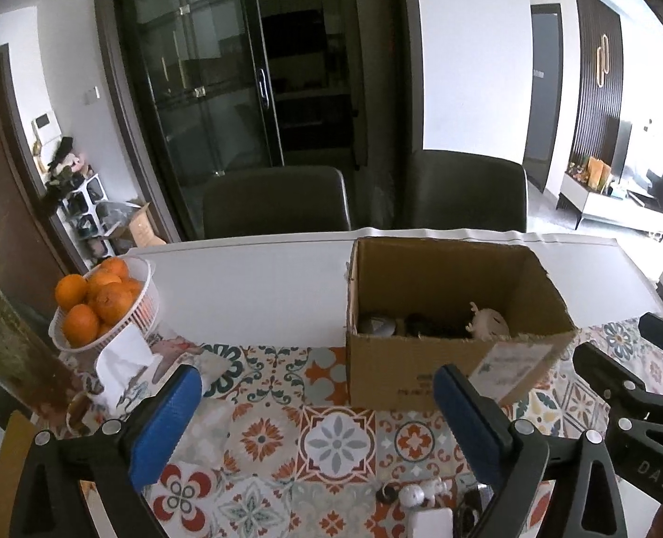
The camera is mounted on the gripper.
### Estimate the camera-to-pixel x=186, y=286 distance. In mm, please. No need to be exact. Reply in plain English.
The camera is 527mm from pixel x=186, y=286.

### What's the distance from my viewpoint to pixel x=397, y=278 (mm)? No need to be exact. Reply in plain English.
Roughly 362mm from the viewpoint.

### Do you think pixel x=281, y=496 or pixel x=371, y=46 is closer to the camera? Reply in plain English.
That's pixel x=281, y=496.

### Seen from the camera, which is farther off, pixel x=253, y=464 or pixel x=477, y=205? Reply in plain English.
Farther: pixel x=477, y=205

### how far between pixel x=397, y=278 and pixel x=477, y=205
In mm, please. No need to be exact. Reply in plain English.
About 531mm.

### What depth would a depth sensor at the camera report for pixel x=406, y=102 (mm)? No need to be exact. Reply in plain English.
About 1190mm.

